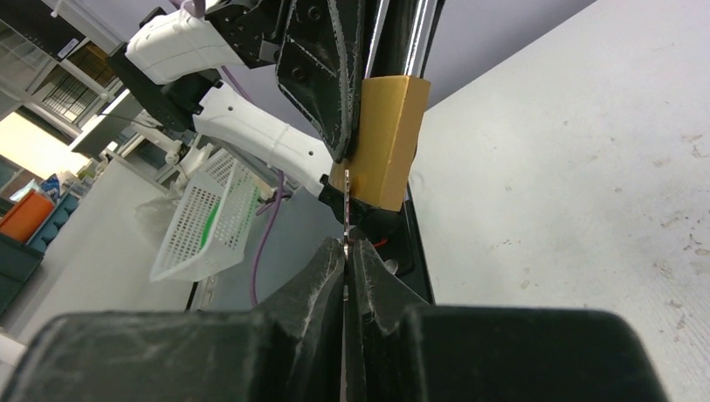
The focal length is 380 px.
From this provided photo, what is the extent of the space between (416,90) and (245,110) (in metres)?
0.423

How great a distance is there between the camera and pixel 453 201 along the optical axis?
56.0 cm

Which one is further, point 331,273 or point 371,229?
point 371,229

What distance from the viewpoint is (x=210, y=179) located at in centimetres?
108.4

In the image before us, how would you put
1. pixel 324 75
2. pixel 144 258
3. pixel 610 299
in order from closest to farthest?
pixel 324 75, pixel 610 299, pixel 144 258

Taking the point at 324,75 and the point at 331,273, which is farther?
the point at 324,75

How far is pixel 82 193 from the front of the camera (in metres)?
2.503

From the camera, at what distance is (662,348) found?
0.311m

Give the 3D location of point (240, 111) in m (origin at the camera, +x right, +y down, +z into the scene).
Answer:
(-0.152, -0.119, 0.502)

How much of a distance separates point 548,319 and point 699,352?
0.380 m

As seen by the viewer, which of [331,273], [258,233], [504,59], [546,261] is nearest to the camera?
[331,273]

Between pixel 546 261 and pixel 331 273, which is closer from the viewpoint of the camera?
pixel 331 273

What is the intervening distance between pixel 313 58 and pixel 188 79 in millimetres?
359

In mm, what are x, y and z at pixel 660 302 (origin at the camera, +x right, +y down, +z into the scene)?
(268, 89, 330)

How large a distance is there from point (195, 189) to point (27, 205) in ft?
5.953

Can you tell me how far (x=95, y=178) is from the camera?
260.3cm

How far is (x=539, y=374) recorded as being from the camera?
3.1 cm

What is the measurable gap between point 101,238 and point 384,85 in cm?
274.6

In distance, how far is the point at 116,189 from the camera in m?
2.604

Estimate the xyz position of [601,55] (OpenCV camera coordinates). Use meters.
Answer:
(0.357, -0.211, 0.545)

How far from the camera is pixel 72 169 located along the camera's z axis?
112.22 inches

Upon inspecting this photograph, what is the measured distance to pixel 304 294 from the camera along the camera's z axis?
89 mm

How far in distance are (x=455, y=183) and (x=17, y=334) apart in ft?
7.386
